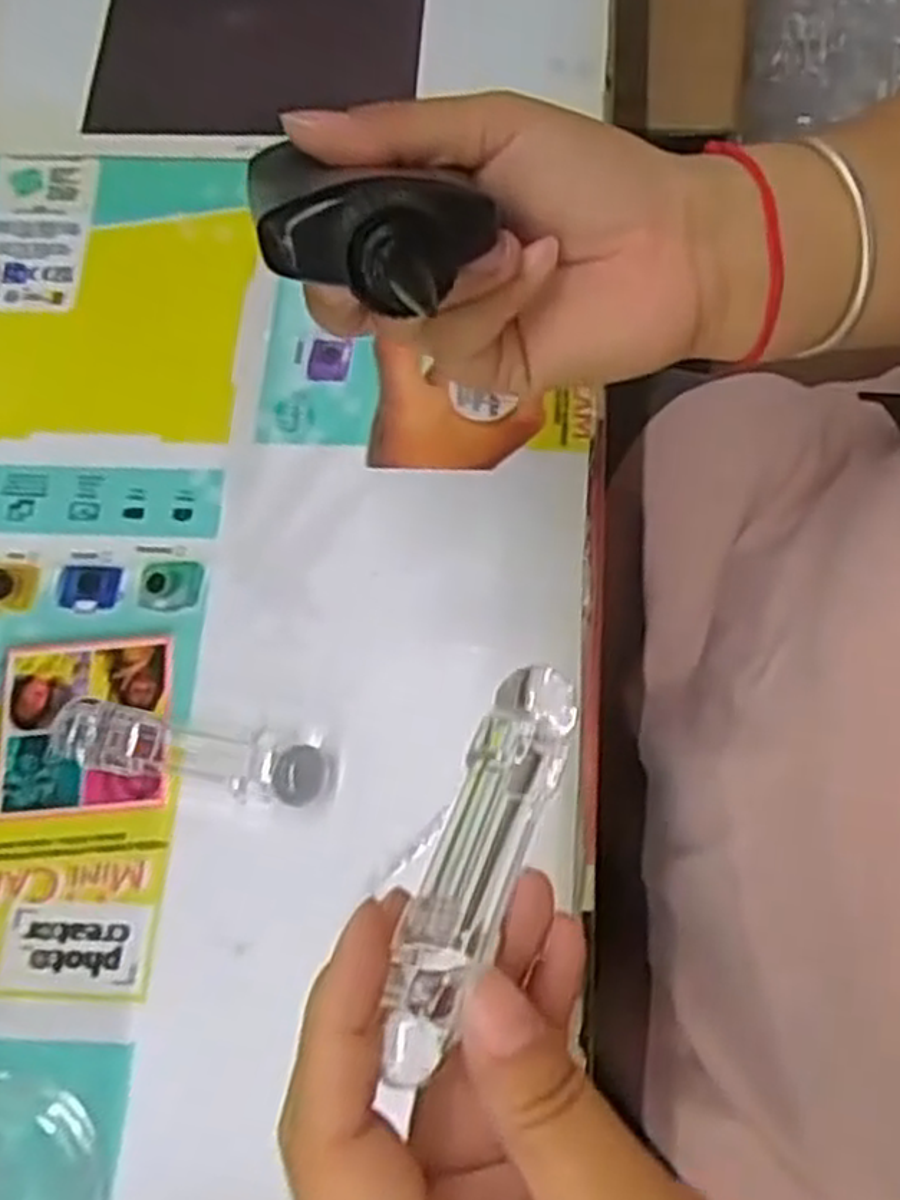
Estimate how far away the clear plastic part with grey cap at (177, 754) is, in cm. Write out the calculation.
Edges: (49, 727), (337, 781)
Physical size: about 10.3 cm
Apparent size = sqrt((337 - 49)^2 + (781 - 727)^2) = 293 px
Focal length: about 1000 px
Distance from the camera = focal length * physical size / apparent size = 1000 * 10.3 / 293 = 35.2 cm
